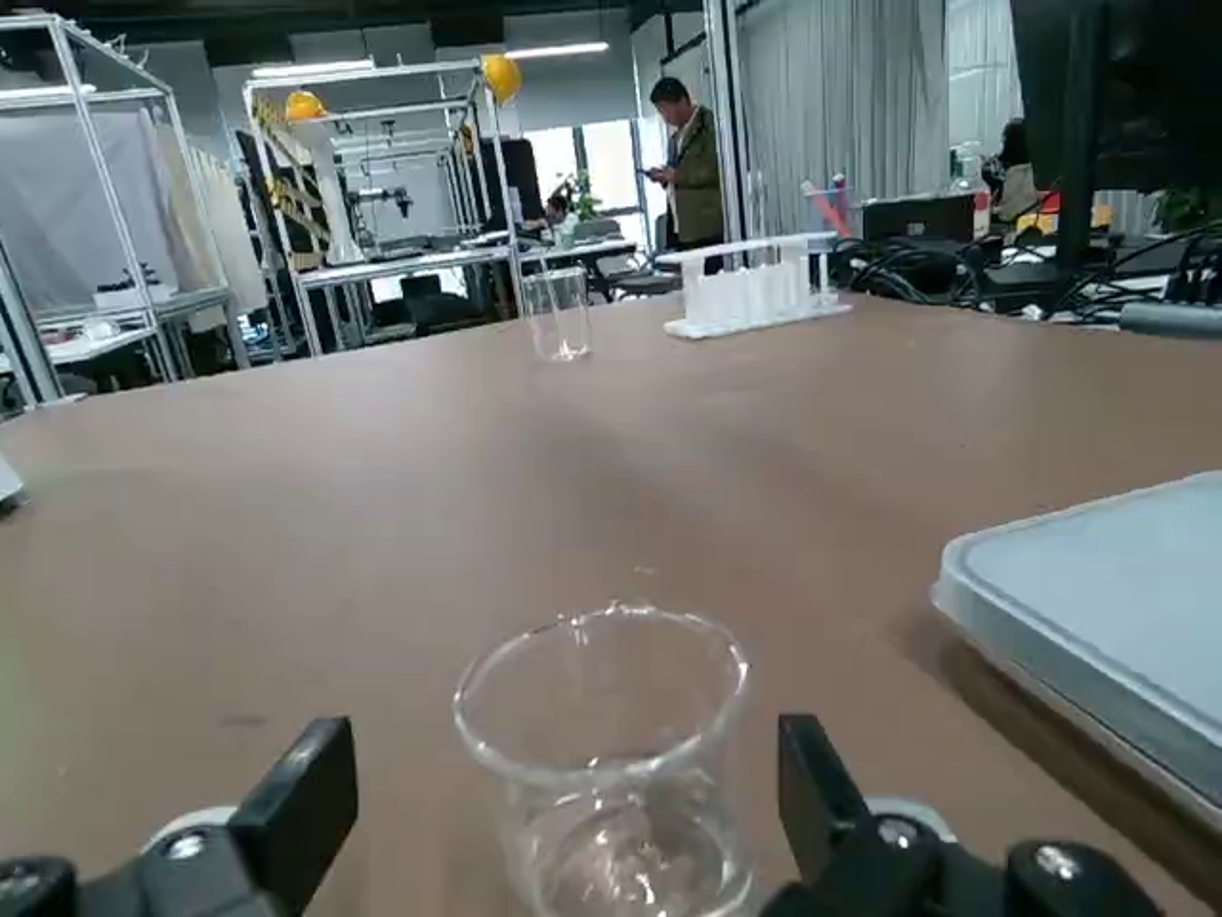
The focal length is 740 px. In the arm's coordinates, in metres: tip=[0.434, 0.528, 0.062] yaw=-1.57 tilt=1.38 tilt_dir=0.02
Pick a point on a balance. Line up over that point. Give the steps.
Balance: at (1117, 612)
Spot straight below the gripper: (580, 766)
Offset right in the picture ≈ 0.144 m
Offset up in the picture ≈ 0.046 m
Picture right, in the arm's axes = (cos(yaw), sin(yaw)) = (cos(-1.57), sin(-1.57)) = (0.001, -1.000)
Picture up, in the arm's axes = (-sin(yaw), cos(yaw)) = (1.000, 0.001)
Move = offset right * picture right + offset up * picture up = 0.144 * (0.001, -1.000) + 0.046 * (1.000, 0.001) = (0.046, -0.144) m
New position = tip + move = (0.434, 0.528) + (0.046, -0.144) = (0.480, 0.384) m
Length of the move = sqrt(0.046^2 + (-0.144)^2) = 0.151 m
Already lined up (within 0.02 m)? 0.151 >= 0.02, so no
